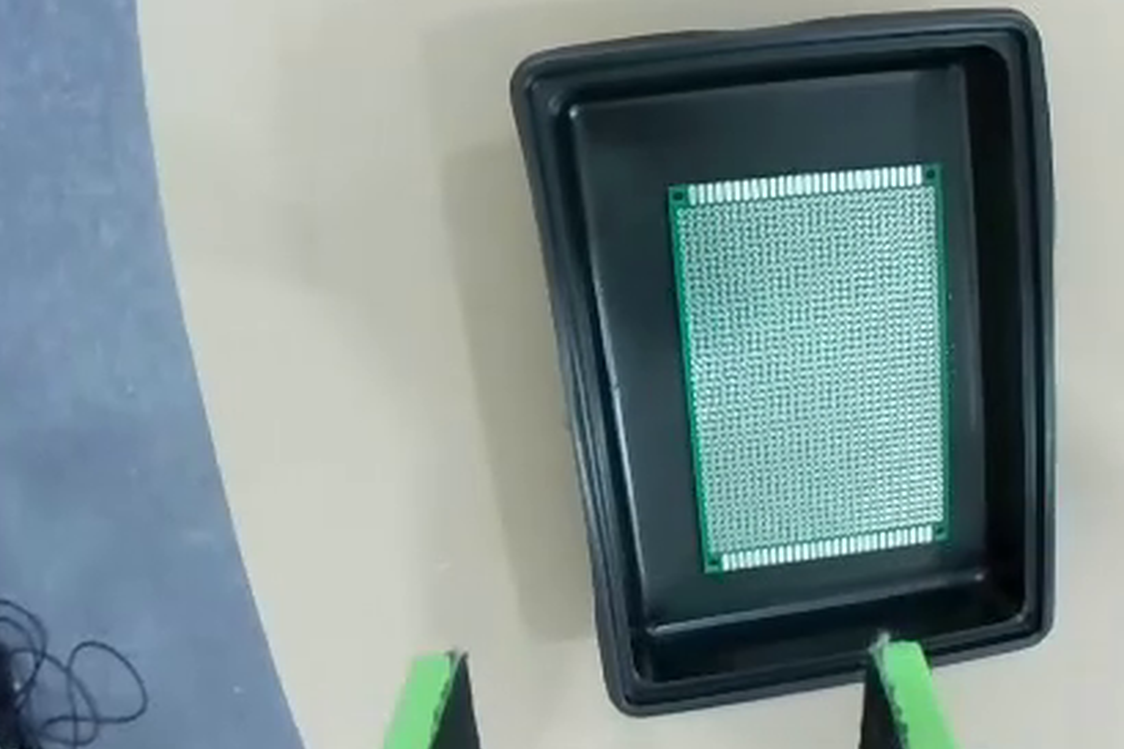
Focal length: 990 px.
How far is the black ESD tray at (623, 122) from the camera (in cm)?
26.8
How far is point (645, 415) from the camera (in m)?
0.288
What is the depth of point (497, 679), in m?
0.314
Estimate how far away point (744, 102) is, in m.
0.263
